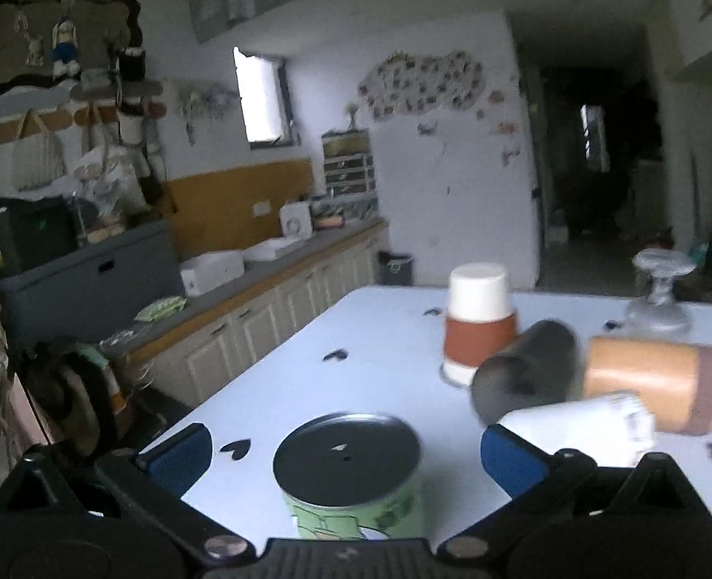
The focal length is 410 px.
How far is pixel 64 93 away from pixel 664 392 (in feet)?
7.236

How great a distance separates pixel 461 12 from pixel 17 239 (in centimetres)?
276.9

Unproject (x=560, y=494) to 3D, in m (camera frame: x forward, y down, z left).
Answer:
(0.070, 0.042, -0.043)

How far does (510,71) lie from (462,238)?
125.1 centimetres

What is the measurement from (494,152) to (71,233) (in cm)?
246.4

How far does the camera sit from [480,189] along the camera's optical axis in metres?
2.659

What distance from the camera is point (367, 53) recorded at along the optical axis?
105.18 inches

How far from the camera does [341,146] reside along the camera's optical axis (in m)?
2.880

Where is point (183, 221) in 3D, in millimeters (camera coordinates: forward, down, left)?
(2099, -390, 949)

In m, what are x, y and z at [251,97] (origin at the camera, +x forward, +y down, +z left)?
(2.695, -1.424, 0.747)

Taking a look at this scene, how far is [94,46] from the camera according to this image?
1447 millimetres

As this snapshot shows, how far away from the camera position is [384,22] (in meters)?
2.389

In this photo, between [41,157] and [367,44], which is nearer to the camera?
[41,157]

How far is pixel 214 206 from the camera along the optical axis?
90.72 inches

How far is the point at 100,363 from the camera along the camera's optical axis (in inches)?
31.59

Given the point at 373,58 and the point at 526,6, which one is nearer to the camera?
the point at 526,6

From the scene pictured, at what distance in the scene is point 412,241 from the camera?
3.012 metres

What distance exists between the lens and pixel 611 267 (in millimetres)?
2789

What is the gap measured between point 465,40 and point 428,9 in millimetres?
355

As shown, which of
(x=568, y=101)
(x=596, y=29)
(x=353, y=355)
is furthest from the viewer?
(x=568, y=101)

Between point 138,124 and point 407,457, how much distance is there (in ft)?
7.150

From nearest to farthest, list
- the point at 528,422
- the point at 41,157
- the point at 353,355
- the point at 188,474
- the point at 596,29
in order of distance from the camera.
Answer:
the point at 188,474, the point at 528,422, the point at 353,355, the point at 41,157, the point at 596,29

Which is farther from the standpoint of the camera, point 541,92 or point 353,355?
point 541,92
